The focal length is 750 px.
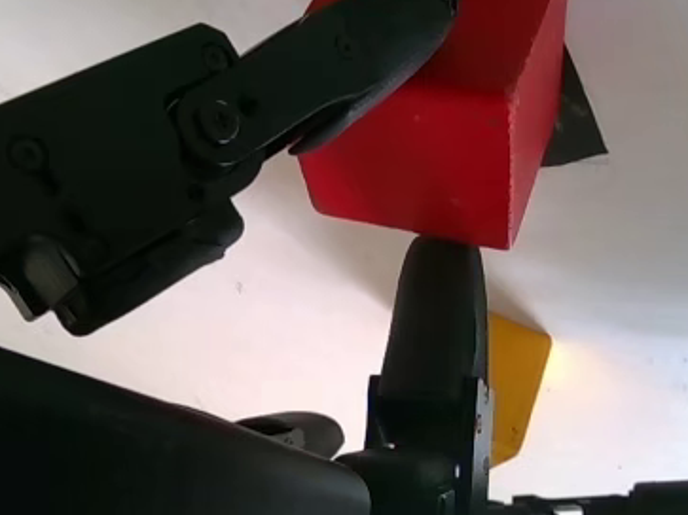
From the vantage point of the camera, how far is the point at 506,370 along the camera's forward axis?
28.4 cm

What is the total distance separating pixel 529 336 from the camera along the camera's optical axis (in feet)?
0.954

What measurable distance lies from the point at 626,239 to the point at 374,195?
0.104 m

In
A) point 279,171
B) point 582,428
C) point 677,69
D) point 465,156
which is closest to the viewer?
point 465,156

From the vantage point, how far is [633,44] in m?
0.174

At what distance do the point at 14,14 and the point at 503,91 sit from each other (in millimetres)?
189

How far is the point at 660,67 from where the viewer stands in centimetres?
17.6

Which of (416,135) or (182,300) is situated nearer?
(416,135)

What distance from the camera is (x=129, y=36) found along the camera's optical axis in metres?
0.236

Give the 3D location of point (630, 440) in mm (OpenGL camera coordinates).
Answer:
(129, -83, -337)

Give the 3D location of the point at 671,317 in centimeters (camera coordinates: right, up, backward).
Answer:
(10.8, -2.0, -25.1)

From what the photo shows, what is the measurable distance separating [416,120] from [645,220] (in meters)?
0.113

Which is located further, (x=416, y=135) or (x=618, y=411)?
(x=618, y=411)

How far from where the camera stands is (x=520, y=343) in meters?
0.289

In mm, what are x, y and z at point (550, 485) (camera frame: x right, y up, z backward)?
(118, -131, -427)

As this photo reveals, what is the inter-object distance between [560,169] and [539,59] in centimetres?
7.4

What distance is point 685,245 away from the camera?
22.1 centimetres

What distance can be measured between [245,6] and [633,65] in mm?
102

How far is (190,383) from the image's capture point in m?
0.538

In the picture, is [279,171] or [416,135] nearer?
[416,135]

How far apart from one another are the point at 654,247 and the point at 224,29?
14.2cm

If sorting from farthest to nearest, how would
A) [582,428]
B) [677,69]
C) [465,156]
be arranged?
1. [582,428]
2. [677,69]
3. [465,156]

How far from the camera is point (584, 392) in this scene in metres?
0.319
